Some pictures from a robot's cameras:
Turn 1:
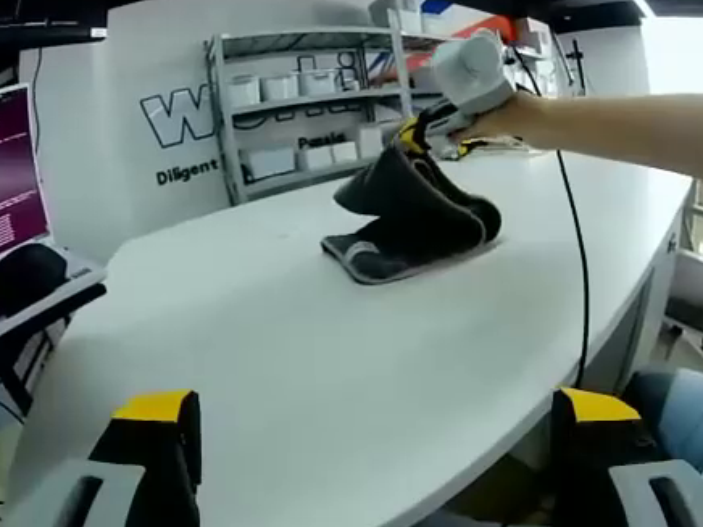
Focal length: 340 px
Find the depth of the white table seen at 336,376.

~26.1 cm.

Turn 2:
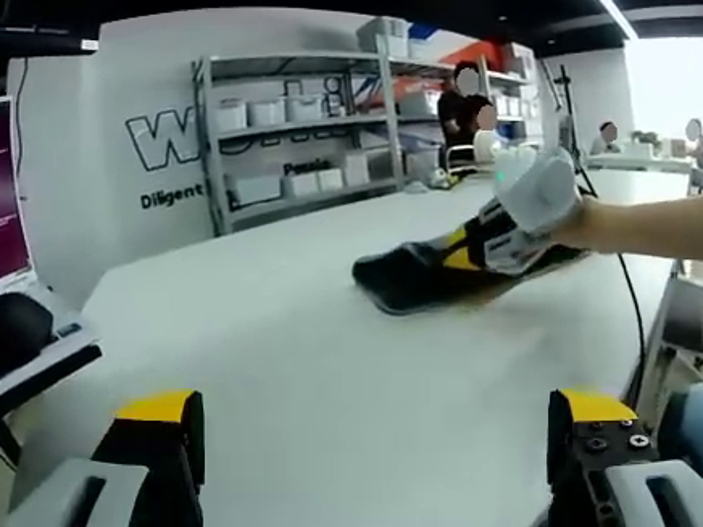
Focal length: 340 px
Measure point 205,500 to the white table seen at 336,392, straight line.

~14.9 cm.

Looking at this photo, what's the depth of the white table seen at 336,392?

~28.7 cm.

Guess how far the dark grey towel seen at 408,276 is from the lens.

~42.8 cm.

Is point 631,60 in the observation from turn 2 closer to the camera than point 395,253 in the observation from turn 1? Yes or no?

No.

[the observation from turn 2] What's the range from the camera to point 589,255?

~46.4 cm.

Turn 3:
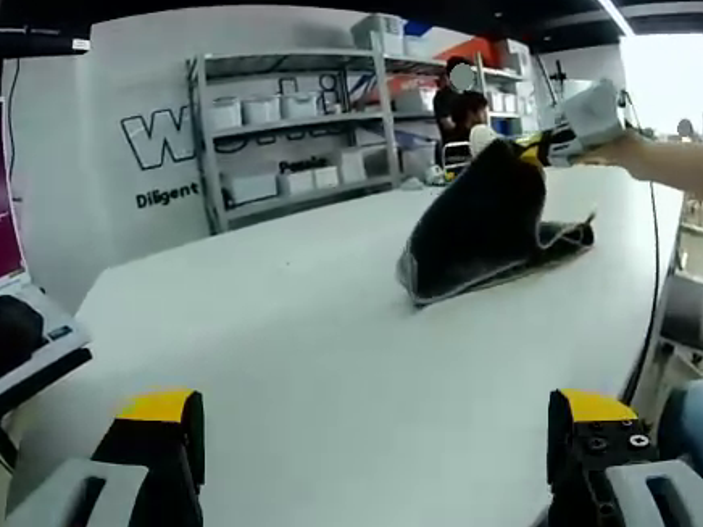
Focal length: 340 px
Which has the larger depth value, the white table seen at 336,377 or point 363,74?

Point 363,74.

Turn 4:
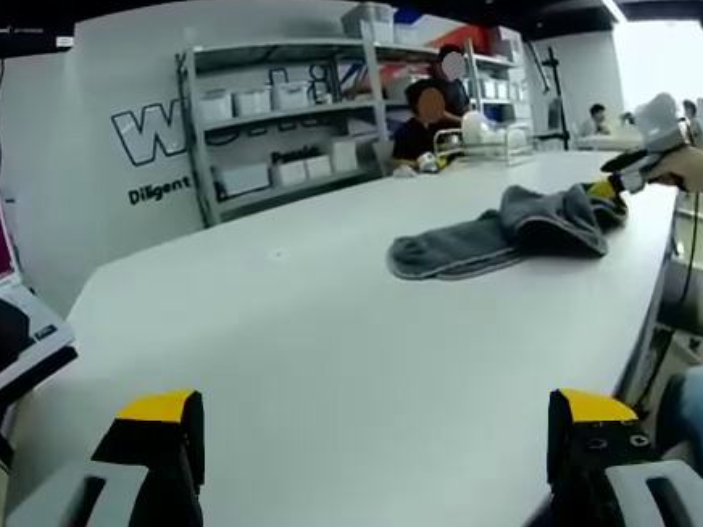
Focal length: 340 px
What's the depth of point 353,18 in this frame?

~263.5 cm.

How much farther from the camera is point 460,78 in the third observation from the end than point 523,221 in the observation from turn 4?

217.6 cm.

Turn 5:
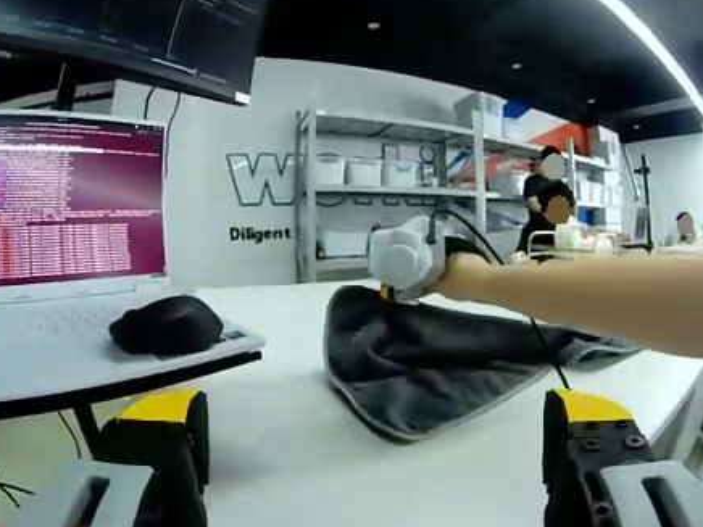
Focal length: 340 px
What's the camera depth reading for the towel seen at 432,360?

~46.7 cm.

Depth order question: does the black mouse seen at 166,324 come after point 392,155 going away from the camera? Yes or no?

No.

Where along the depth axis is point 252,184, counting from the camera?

~283.1 cm.

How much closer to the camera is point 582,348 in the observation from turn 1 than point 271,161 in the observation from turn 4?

268.6 cm.

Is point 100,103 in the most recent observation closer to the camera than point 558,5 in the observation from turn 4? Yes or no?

Yes.

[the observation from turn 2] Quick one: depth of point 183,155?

~245.1 cm.

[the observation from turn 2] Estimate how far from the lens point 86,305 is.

~61.9 cm.

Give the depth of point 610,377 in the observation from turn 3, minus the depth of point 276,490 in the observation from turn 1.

4.5 cm.

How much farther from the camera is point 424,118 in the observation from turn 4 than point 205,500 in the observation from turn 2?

200.4 cm.

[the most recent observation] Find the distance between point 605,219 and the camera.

~417.5 cm.

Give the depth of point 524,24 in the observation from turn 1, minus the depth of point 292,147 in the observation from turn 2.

91.4 cm.

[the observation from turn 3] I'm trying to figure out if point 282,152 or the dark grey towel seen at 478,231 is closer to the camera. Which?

The dark grey towel seen at 478,231.

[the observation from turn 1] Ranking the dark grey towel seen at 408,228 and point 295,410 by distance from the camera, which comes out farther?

The dark grey towel seen at 408,228.

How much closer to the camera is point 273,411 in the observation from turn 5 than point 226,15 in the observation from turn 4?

195.2 cm.

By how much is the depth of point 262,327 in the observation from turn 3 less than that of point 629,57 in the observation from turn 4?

297.7 cm.

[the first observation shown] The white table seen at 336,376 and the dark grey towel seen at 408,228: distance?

~26.3 cm.

